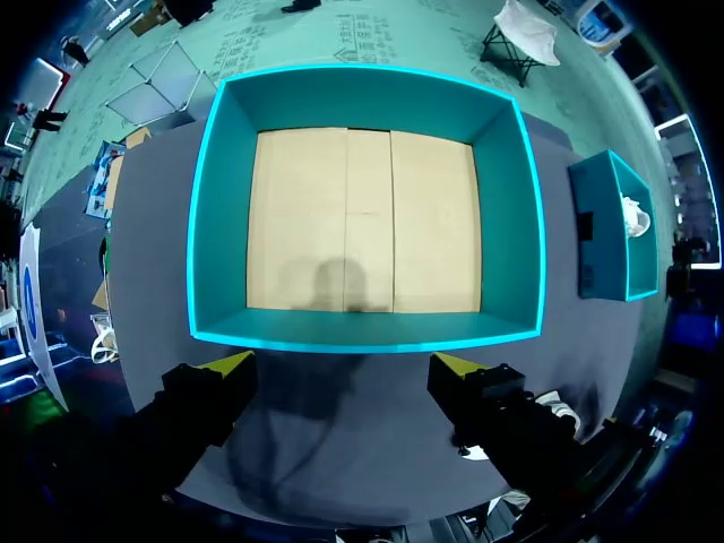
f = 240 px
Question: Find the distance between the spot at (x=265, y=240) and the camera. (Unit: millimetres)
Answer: 323 millimetres.

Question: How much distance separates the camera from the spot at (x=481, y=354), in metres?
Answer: 0.346 metres.

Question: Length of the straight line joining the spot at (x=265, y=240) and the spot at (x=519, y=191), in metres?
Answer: 0.347 metres.

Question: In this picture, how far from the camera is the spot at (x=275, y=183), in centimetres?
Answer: 32.2 centimetres.

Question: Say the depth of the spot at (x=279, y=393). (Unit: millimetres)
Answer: 334 millimetres.

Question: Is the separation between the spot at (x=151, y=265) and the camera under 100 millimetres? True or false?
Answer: False.

